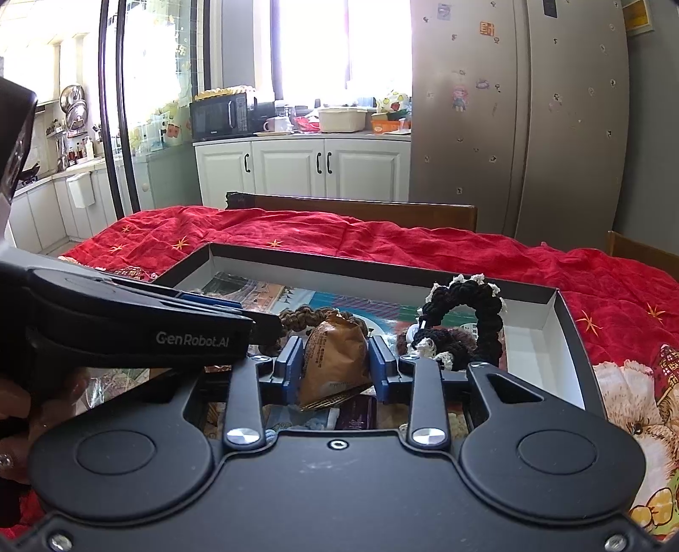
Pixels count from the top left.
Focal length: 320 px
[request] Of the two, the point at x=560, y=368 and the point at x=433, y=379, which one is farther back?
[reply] The point at x=560, y=368.
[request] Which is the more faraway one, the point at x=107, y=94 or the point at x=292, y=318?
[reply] The point at x=107, y=94.
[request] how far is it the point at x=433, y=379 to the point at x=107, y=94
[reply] About 75.3 inches.
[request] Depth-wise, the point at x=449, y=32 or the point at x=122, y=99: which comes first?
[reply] The point at x=449, y=32.
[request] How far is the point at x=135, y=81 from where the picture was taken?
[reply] About 54.3 inches.
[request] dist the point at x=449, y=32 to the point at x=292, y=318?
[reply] About 45.6 inches.
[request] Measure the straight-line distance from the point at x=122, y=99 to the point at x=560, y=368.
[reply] About 77.6 inches.
